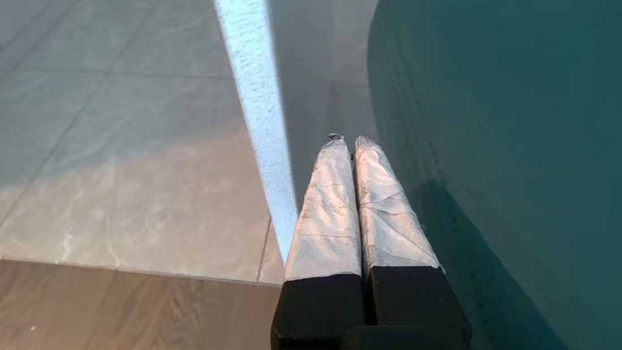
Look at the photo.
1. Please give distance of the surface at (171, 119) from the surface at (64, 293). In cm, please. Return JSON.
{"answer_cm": 50.8}
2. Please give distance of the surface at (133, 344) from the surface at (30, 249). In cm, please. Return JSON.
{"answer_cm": 34.9}
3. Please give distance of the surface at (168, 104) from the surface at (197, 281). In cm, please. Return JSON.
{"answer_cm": 56.6}
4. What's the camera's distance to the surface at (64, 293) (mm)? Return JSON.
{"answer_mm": 758}
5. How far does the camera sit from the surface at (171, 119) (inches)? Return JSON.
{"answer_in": 41.2}
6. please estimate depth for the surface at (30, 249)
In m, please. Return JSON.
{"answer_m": 0.819}
